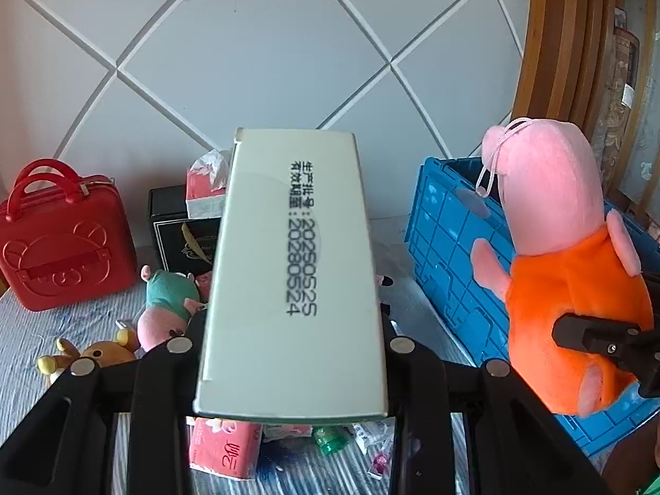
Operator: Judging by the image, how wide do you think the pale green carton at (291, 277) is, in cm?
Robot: The pale green carton at (291, 277): about 4 cm.
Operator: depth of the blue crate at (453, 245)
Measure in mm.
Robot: Looks like 499 mm.
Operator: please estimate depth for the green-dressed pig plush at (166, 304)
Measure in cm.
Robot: Estimated at 49 cm.
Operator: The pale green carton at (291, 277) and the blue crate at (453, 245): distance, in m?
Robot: Estimated: 0.50 m.
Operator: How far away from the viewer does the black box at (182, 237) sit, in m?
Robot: It's roughly 0.61 m from the lens.
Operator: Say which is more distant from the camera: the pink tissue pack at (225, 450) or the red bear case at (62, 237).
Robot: My answer is the red bear case.
